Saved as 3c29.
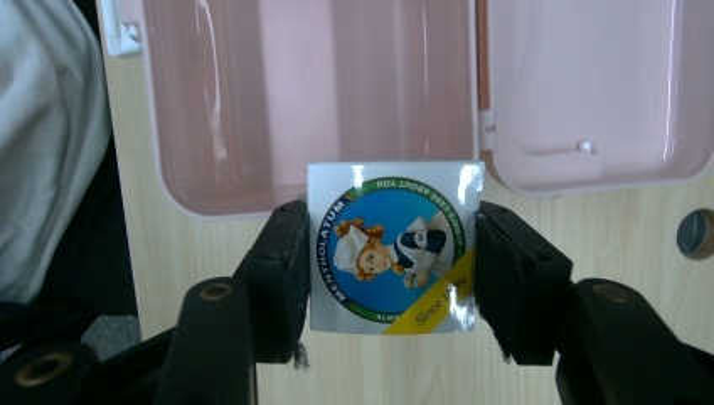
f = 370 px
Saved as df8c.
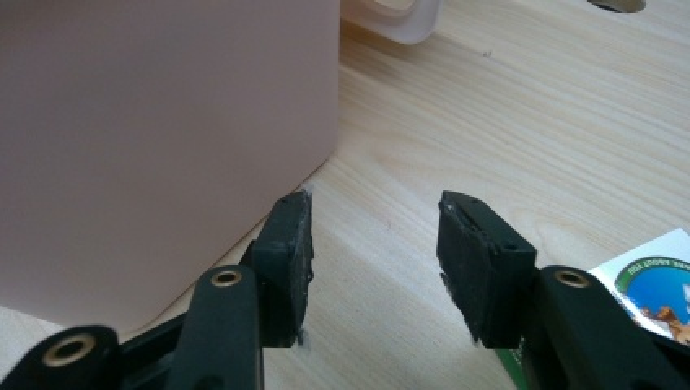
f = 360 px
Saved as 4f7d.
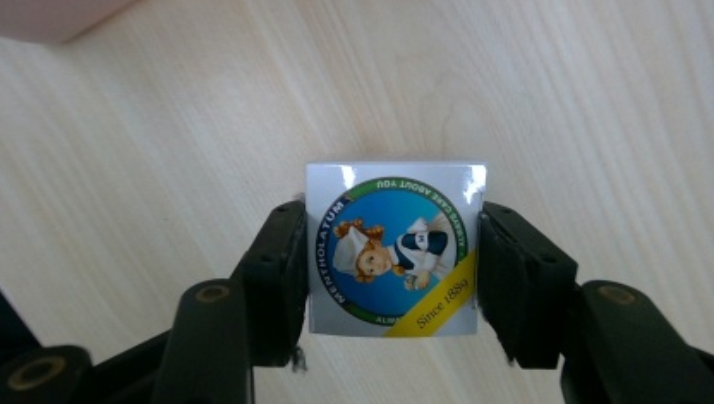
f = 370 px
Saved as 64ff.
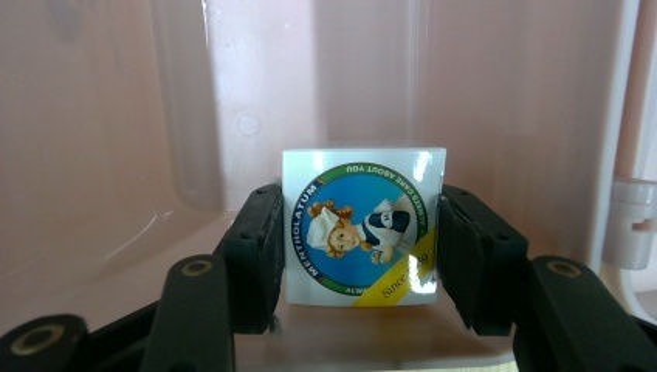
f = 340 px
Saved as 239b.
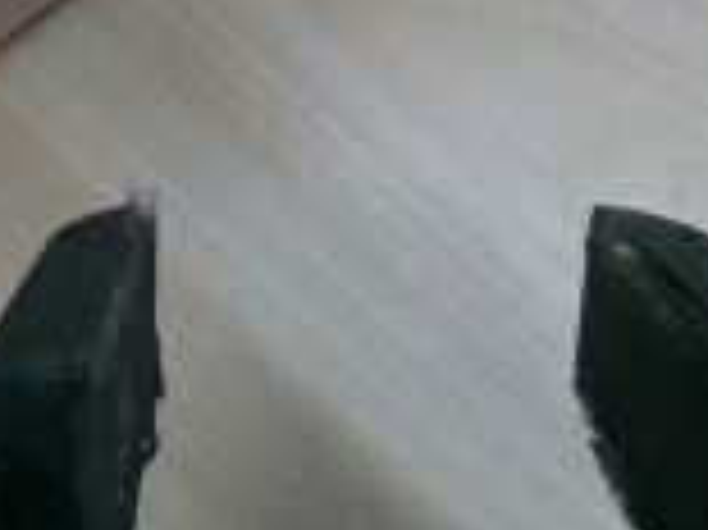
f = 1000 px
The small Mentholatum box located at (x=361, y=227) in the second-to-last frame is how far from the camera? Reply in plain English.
From where the picture was taken, the small Mentholatum box located at (x=361, y=227) in the second-to-last frame is about 9.5 cm away.
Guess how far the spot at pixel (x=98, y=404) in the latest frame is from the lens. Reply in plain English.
Measured from the camera, the spot at pixel (x=98, y=404) in the latest frame is 7.6 cm away.
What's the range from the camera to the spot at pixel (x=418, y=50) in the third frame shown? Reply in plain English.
The spot at pixel (x=418, y=50) in the third frame shown sits 17.6 cm from the camera.
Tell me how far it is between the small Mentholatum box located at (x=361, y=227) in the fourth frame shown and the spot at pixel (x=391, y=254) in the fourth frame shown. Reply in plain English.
The estimated distance from the spot at pixel (x=391, y=254) in the fourth frame shown to the small Mentholatum box located at (x=361, y=227) in the fourth frame shown is 1.2 cm.
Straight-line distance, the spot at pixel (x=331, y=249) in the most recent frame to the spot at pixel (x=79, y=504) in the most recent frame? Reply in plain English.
Taking depth into account, the spot at pixel (x=331, y=249) in the most recent frame and the spot at pixel (x=79, y=504) in the most recent frame are 8.6 cm apart.
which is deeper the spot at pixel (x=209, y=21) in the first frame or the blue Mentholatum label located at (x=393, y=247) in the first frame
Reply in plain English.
Of the spot at pixel (x=209, y=21) in the first frame and the blue Mentholatum label located at (x=393, y=247) in the first frame, the one sitting further away is the spot at pixel (x=209, y=21) in the first frame.
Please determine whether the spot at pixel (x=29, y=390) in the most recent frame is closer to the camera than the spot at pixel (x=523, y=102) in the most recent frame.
yep
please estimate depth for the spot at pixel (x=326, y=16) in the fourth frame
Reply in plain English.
Seen from the camera, the spot at pixel (x=326, y=16) in the fourth frame lies at a depth of 18.2 cm.
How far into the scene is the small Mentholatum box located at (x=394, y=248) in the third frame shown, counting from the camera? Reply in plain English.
Along the camera's viewing axis, the small Mentholatum box located at (x=394, y=248) in the third frame shown is 9.5 cm out.
